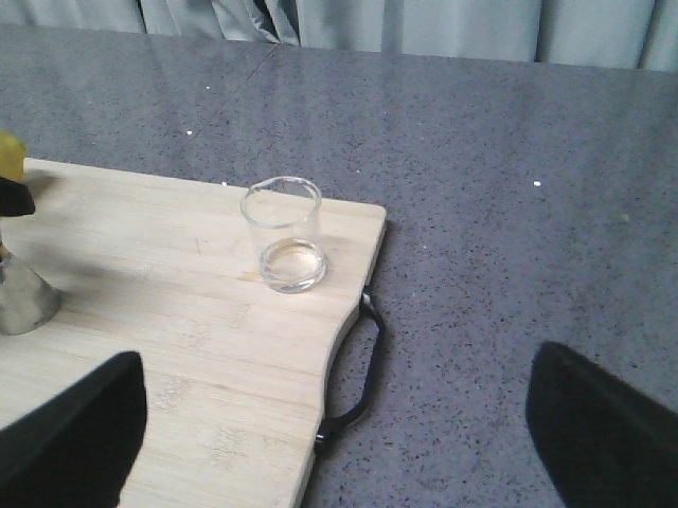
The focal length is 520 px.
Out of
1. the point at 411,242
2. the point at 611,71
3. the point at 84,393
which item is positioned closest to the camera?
the point at 84,393

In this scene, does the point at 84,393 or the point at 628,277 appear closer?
the point at 84,393

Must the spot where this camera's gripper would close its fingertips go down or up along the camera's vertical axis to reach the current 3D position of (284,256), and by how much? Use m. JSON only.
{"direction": "up", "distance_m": 0.023}

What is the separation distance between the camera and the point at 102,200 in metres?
0.419

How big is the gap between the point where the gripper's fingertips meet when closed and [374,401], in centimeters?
18.8

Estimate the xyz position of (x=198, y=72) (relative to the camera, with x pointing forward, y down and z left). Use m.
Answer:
(0.634, -0.208, 0.176)

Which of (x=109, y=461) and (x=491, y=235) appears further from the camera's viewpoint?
(x=491, y=235)

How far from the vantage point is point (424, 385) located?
0.302 m

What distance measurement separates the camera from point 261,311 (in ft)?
1.070

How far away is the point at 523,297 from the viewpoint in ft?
1.143

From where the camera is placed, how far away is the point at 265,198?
0.337 metres

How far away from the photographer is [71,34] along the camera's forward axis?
29.15 inches

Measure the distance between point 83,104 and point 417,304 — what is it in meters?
0.457

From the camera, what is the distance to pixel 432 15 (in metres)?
0.626

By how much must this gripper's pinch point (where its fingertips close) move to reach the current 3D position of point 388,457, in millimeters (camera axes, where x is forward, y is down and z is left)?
(154, 80, -23)

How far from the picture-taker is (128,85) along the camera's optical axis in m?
0.615

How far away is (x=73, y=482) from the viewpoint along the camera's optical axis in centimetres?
8.6

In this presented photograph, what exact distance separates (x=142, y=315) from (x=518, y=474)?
0.235 meters

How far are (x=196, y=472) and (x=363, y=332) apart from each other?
12.7 centimetres

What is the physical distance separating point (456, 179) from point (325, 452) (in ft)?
0.871

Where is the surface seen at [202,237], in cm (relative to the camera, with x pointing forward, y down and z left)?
(38.2, -0.4, 10.3)

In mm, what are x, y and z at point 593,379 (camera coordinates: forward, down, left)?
(96, 25, -46)

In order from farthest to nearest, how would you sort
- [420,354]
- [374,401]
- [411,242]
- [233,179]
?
[233,179] → [411,242] → [420,354] → [374,401]

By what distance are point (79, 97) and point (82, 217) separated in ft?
0.843

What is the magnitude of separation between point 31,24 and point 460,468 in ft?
2.815

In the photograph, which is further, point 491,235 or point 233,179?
point 233,179

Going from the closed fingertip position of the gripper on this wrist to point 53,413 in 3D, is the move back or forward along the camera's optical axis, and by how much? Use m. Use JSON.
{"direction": "back", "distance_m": 0.031}
